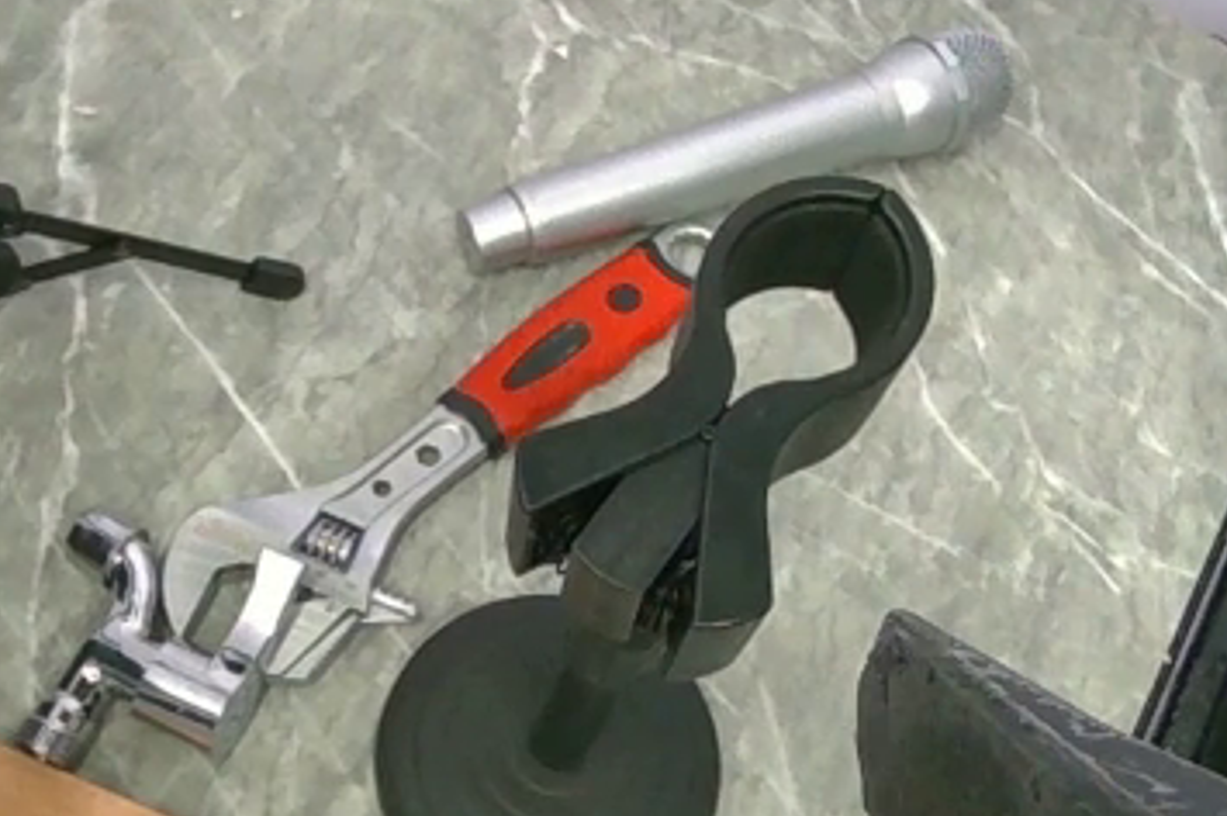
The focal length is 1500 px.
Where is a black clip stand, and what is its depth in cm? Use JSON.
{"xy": [551, 734], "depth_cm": 45.2}
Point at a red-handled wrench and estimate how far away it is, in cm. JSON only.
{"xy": [336, 520], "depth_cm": 50.1}
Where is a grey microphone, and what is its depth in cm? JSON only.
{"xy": [896, 112], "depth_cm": 60.5}
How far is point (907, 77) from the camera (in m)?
0.608
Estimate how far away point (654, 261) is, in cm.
56.2
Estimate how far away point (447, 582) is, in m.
0.506
